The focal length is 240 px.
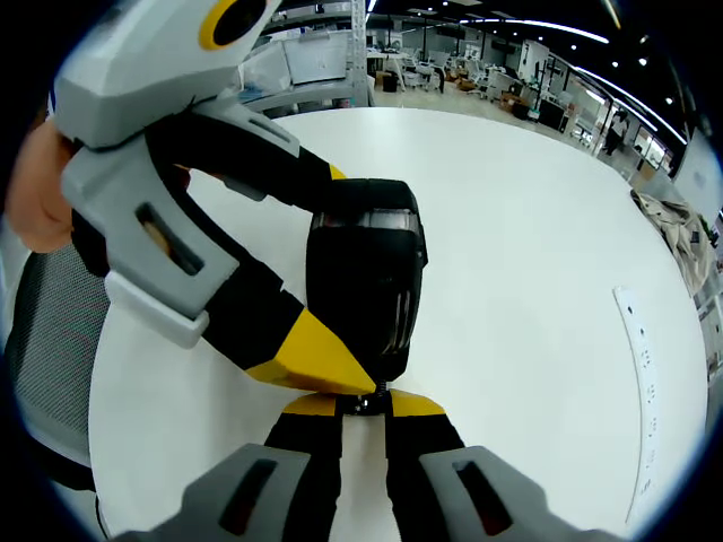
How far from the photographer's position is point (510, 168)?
0.883ft

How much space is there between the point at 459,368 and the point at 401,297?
86mm

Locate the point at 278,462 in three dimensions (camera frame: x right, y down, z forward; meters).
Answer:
(-0.025, 0.052, 0.050)

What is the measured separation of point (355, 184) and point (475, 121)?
47.0 cm

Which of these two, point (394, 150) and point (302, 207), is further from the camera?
point (394, 150)

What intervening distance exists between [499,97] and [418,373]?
17.270 feet

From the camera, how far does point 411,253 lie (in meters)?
0.078

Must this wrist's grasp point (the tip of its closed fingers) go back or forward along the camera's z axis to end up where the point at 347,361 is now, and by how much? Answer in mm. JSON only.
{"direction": "back", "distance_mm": 47}

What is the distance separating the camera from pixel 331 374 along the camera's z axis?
7.2 centimetres

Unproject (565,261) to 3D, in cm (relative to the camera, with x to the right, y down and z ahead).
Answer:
(20.0, -1.8, 17.8)

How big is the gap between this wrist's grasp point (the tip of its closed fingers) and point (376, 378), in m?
0.026

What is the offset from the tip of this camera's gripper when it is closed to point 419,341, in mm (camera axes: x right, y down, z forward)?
(30, -23, 19)

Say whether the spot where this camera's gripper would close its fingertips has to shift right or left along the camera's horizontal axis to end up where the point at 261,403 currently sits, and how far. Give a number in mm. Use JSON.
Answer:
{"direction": "left", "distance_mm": 68}

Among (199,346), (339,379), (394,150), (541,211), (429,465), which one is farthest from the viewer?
(394,150)

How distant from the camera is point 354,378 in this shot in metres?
0.079

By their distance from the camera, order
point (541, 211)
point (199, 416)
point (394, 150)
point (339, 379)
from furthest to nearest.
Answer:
1. point (394, 150)
2. point (541, 211)
3. point (199, 416)
4. point (339, 379)

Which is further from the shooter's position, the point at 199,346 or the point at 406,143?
the point at 406,143

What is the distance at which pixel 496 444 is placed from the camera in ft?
0.339

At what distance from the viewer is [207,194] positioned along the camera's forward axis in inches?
9.75

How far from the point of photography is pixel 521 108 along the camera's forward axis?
8.839 feet

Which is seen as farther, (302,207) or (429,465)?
(302,207)

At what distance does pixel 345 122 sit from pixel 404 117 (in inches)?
4.36

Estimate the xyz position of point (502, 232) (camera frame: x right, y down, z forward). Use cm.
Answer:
(12.9, -4.5, 19.7)

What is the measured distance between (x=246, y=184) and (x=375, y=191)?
71 millimetres

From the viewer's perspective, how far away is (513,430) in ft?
0.349

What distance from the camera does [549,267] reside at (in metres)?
0.174

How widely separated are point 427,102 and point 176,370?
150.61 inches
